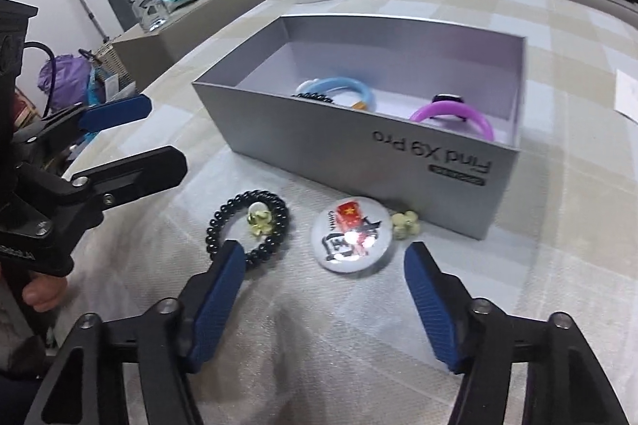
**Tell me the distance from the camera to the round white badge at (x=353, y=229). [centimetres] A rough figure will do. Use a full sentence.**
The round white badge at (x=353, y=229) appears at a camera distance of 14 centimeters.

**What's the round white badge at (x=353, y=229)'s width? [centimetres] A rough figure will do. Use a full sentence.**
The breadth of the round white badge at (x=353, y=229) is about 4 centimeters.

